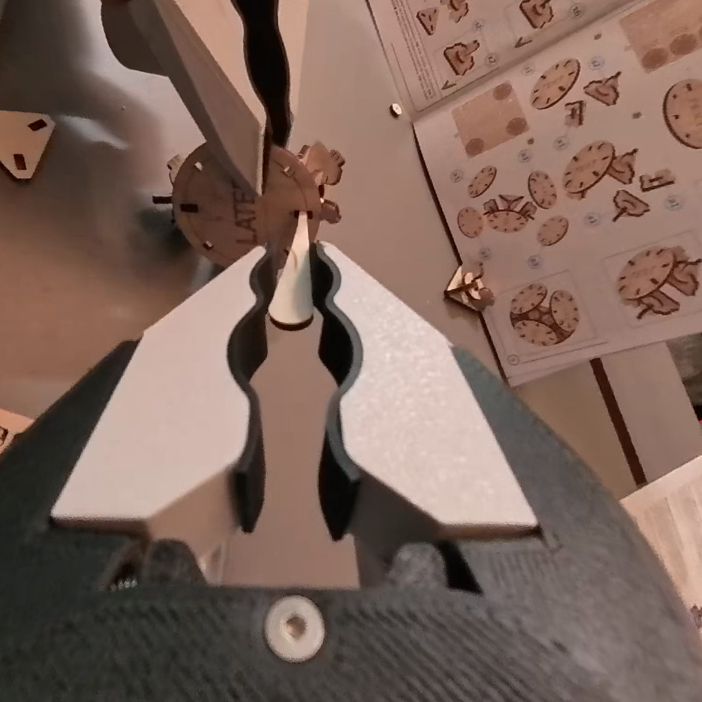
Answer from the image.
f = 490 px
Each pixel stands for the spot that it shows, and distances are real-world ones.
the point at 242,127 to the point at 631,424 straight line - 39.3 centimetres
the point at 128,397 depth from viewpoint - 8.0 centimetres
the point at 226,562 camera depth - 17.5 centimetres
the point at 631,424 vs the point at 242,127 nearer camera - the point at 242,127
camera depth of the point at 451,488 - 7.3 centimetres
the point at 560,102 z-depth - 28.3 centimetres
